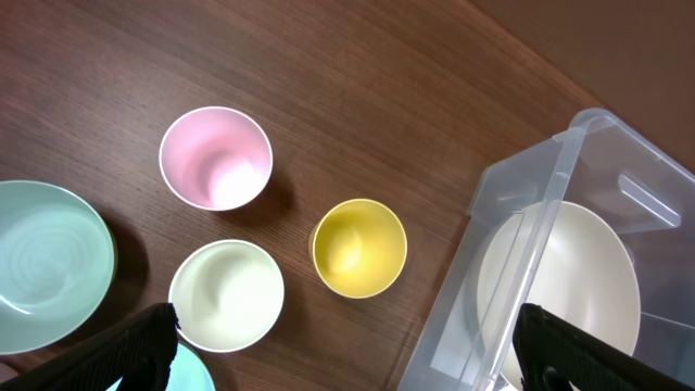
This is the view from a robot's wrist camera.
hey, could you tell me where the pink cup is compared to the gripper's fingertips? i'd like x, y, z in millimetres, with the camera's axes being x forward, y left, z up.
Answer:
230, 121, 74
